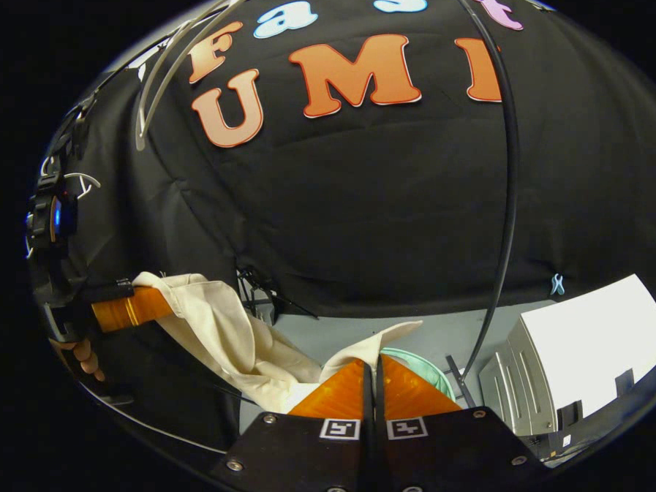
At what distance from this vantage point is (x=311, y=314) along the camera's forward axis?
133.3cm

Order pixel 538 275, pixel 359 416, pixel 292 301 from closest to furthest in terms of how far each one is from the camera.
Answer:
pixel 359 416
pixel 538 275
pixel 292 301

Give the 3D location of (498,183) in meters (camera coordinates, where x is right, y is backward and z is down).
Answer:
(0.577, -0.618, -0.251)

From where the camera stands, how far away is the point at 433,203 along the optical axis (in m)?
0.746

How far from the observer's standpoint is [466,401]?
2.103 ft

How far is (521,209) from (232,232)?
123.9 cm

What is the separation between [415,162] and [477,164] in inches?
8.44

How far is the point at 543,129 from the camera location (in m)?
0.427

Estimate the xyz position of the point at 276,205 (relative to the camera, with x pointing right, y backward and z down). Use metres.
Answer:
(-0.206, -0.895, -0.178)

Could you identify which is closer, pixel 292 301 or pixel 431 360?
pixel 431 360

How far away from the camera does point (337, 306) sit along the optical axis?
125.1 centimetres

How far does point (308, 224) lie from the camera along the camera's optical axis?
92.4cm

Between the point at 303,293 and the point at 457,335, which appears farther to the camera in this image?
the point at 303,293

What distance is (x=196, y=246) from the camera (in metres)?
0.954

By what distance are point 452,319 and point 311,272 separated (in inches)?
30.67

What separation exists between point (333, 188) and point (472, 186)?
49.0 centimetres

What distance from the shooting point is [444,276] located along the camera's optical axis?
0.950m

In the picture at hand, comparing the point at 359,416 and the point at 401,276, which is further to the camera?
the point at 401,276

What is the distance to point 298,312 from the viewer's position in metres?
1.405

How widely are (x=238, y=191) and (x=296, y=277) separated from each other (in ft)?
1.789

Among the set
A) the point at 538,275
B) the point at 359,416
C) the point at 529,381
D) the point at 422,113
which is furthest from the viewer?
the point at 538,275

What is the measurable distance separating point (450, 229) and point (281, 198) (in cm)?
66.2

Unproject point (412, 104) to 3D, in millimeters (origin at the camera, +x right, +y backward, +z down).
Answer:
(228, -535, -481)
